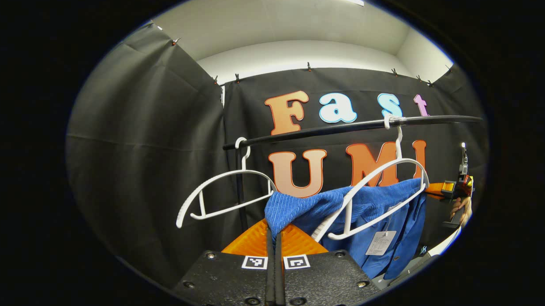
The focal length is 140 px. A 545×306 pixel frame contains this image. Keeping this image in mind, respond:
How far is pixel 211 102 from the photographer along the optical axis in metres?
0.792

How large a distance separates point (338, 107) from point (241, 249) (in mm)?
859

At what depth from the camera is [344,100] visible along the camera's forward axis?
0.721m

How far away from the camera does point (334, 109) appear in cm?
73.0

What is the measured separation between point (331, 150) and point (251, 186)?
1.716 ft

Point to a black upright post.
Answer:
(239, 188)

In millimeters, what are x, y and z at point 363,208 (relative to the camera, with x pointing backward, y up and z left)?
(-145, -85, -121)

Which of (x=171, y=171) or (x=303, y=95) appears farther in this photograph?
(x=303, y=95)

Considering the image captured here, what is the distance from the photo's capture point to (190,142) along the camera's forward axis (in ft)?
1.886

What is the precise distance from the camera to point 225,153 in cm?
82.7

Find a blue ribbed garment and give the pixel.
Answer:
[377,210]

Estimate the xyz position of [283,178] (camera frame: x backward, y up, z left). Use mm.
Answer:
(-769, -164, -62)

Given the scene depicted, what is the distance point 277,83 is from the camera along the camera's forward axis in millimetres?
851

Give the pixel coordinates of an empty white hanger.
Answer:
(222, 192)

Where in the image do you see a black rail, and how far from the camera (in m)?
(346, 127), 0.222 m

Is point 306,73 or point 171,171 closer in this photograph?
point 171,171

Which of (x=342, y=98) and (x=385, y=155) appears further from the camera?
(x=342, y=98)

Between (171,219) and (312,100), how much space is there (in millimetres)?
987

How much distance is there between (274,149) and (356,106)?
588mm

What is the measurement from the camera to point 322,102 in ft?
2.476

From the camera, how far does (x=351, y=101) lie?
709 mm
